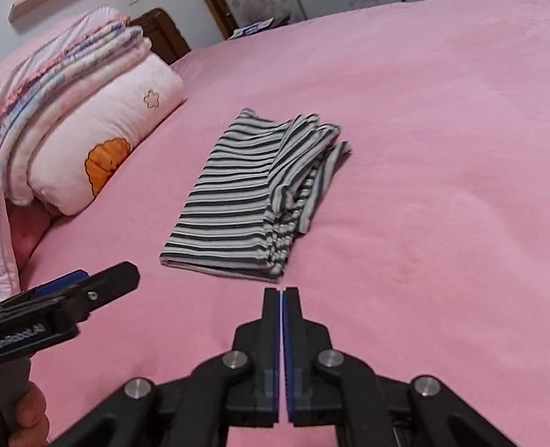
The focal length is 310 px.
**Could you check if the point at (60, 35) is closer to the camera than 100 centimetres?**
Yes.

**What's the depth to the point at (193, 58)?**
145.7 centimetres.

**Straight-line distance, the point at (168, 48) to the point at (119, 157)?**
107.6 centimetres.

